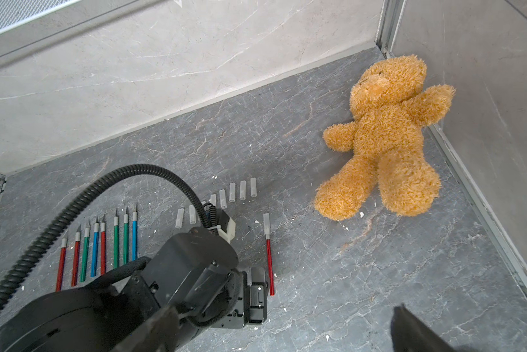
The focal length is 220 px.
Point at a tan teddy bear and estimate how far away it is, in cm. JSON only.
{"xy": [391, 107], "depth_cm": 38.0}
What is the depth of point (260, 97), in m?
0.563
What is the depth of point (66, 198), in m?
0.551
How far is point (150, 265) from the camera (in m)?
0.177
